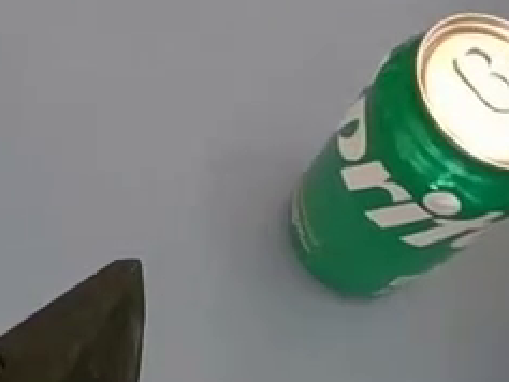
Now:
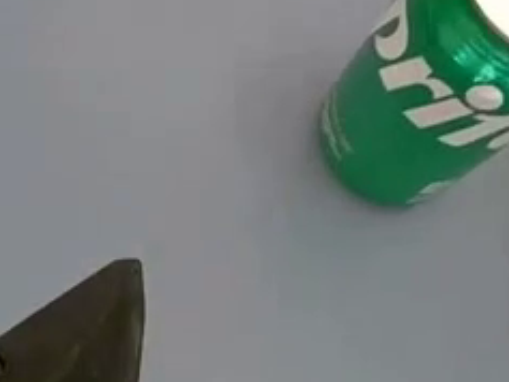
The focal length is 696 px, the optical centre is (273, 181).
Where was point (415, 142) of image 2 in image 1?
[379, 240]
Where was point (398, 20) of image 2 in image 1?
[357, 122]
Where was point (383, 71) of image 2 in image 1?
[345, 172]
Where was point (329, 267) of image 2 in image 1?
[298, 361]
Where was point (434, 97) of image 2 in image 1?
[394, 200]
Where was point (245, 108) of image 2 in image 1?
[216, 198]
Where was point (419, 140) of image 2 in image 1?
[382, 239]
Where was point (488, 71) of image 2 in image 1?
[444, 179]
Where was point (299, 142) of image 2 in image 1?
[269, 232]
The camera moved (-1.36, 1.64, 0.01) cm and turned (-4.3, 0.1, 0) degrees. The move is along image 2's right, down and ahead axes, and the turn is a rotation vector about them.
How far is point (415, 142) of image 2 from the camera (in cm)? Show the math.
Match in image 1: (379, 240)
Lens distortion: small
Without the rotation = (379, 240) rotated by (4.3, -0.1, 0) degrees = (377, 188)
Shift in y = 188 − 142 = 46 px
Pixels from centre = 188 − 181 = 7 px
Depth = (focal length × move down − pixels from centre × move ahead) ÷ shift = (696 × 1.64 − 7 × 0.01) ÷ 46 = (1141.44 − 0.07) ÷ 46 = 1141.37 ÷ 46 = 24.8 cm
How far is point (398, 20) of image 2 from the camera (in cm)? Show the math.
Match in image 1: (357, 122)
Lens distortion: small
Without the rotation = (357, 122) rotated by (4.3, -0.1, 0) degrees = (357, 69)
Shift in y = 69 − 20 = 49 px
Pixels from centre = 69 − 181 = -112 px
Depth = (focal length × move down − pixels from centre × move ahead) ÷ shift = (696 × 1.64 − (-112) × 0.01) ÷ 49 = (1141.44 − (-1.12)) ÷ 49 = 1142.56 ÷ 49 = 23.3 cm
